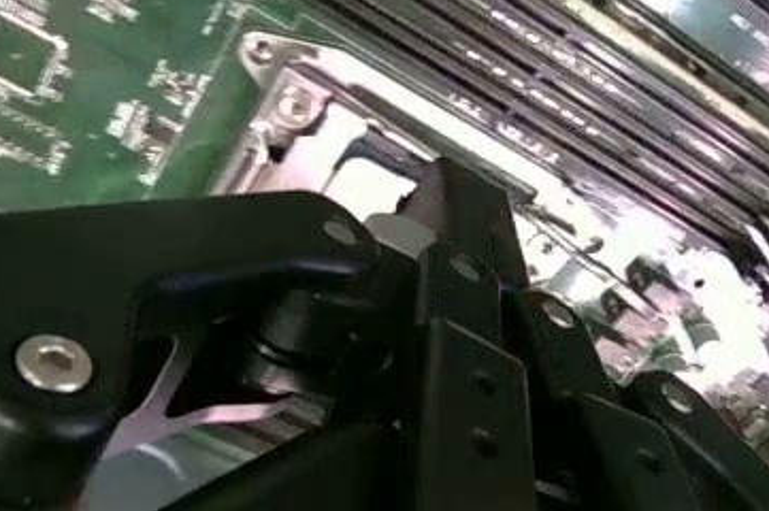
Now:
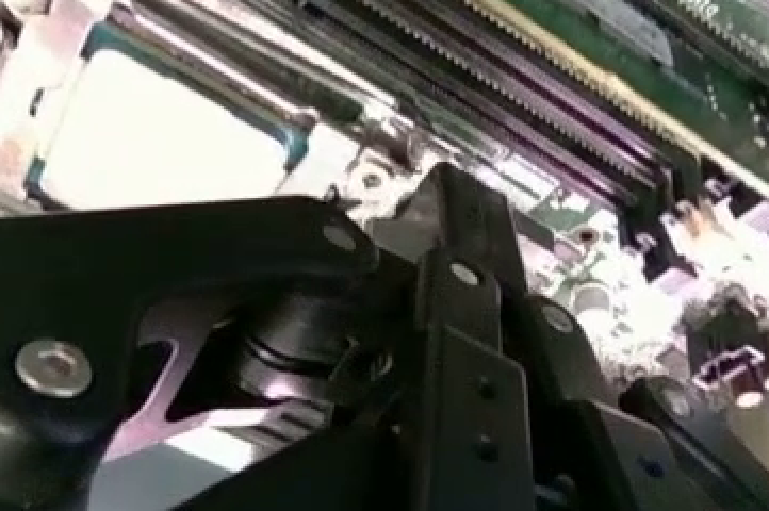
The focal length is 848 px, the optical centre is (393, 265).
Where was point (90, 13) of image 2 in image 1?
[347, 134]
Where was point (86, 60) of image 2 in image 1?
[337, 169]
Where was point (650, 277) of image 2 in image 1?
[767, 300]
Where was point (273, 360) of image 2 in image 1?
moved
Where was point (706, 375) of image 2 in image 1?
out of view
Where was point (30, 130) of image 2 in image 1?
hidden
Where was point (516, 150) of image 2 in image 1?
[655, 213]
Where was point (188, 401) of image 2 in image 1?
on the gripper
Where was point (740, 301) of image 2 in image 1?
out of view
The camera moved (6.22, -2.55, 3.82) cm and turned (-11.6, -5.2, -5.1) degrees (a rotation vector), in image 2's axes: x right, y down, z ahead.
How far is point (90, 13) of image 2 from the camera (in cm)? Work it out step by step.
Same point in image 1: (347, 134)
Lens distortion: small
Corrected for the turn = (347, 134) rotated by (11.6, 5.2, 5.1) degrees = (444, -50)
Disparity in x = 444 - 90 = 354 px
Pixels from centre = 444 - 393 = 51 px
Depth = (focal length * move right - pixels from centre * move ahead) / disparity = (848 * 6.22 - 51 * 3.82) / 354 = (5274.56 - 194.82) / 354 = 5079.74 / 354 = 14.3 cm
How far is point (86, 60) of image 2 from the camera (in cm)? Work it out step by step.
Same point in image 1: (337, 169)
Lens distortion: small
Corrected for the turn = (337, 169) rotated by (11.6, 5.2, 5.1) degrees = (430, -12)
Disparity in x = 430 - 86 = 344 px
Pixels from centre = 430 - 393 = 37 px
Depth = (focal length * move right - pixels from centre * move ahead) / disparity = (848 * 6.22 - 37 * 3.82) / 344 = (5274.56 - 141.34) / 344 = 5133.22 / 344 = 14.9 cm
